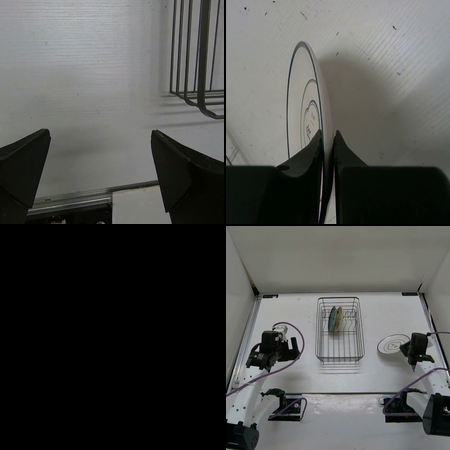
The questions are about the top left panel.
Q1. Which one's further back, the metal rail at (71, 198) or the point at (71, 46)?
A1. The metal rail at (71, 198).

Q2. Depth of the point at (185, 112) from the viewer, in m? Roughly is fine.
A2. 0.32 meters.

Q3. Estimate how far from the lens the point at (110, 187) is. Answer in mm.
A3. 317 millimeters.

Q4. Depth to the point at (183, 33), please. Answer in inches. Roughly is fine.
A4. 12 inches.

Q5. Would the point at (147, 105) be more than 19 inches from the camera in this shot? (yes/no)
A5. No.

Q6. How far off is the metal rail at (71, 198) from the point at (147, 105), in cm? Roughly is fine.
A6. 20 centimeters.

